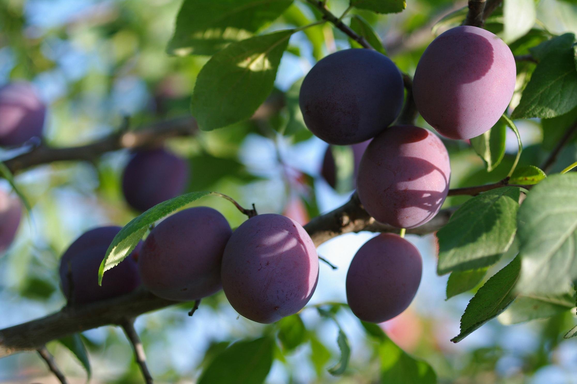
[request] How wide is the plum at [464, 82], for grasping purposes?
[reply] 41 millimetres.
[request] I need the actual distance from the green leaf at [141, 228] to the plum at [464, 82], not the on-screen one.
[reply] 146 millimetres.
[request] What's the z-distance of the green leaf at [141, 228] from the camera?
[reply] 294 millimetres.
